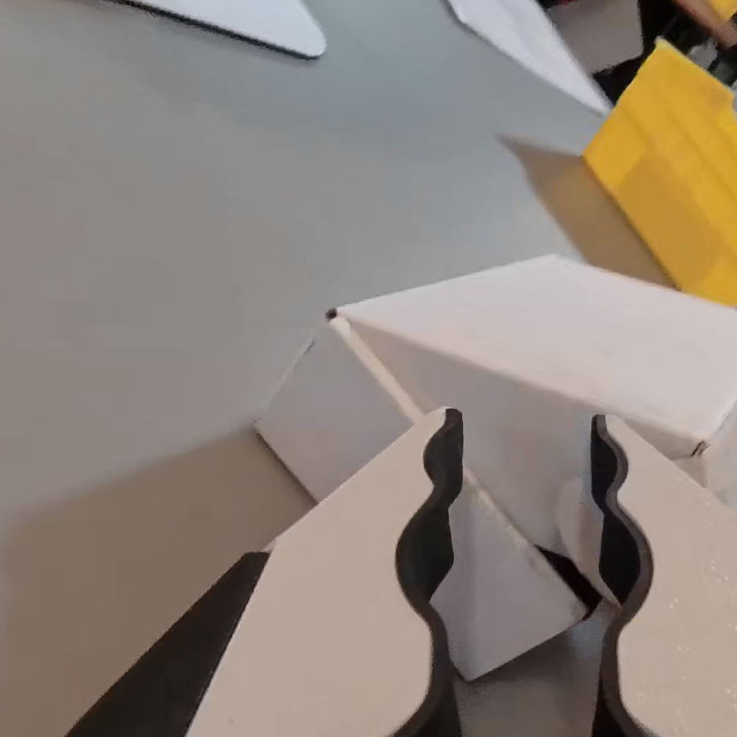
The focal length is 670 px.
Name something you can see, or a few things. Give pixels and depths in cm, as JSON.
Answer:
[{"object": "white mailer box", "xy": [560, 357], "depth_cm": 17.3}, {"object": "yellow bin", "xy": [734, 210], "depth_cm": 49.8}]

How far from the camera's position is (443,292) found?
21.5 centimetres

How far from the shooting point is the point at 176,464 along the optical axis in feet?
0.660

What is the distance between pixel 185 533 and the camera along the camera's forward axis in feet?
0.616

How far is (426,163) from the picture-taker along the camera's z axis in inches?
16.19

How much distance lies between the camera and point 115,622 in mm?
164

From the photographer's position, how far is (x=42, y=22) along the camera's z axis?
0.298m
